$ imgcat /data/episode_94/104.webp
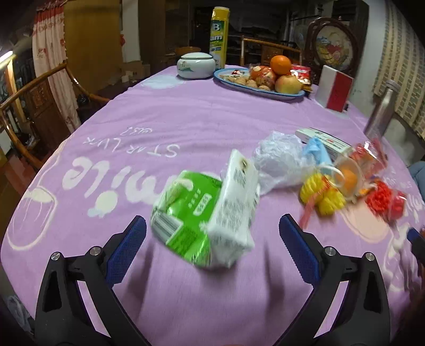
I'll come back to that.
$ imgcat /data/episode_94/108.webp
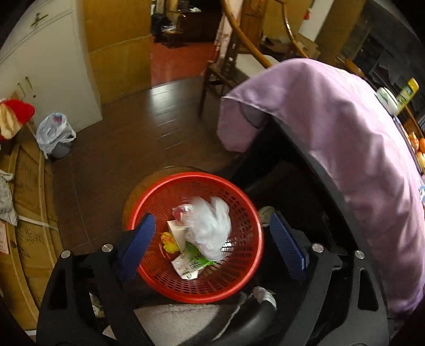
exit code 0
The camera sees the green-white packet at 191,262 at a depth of 29.1 cm.
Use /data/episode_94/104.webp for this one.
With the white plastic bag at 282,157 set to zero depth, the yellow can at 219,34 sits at 27.0 cm.
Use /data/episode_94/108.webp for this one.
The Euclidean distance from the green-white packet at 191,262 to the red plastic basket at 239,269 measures 10.7 cm.
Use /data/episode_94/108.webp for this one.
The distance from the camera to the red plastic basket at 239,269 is 23.2 cm.
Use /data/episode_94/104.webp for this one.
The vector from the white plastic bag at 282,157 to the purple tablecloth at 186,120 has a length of 18.6 cm.
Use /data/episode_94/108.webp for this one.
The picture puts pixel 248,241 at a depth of 25.8 cm.
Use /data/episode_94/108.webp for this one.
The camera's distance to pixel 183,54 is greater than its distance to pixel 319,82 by 179.5 cm.
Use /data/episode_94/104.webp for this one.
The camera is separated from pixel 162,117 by 29.3 cm.
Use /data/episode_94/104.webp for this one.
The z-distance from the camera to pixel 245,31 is 338.9 cm.
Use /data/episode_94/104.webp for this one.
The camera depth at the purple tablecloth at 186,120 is 28.7 cm.
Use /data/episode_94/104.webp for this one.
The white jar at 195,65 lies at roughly 45.5 cm from the camera.
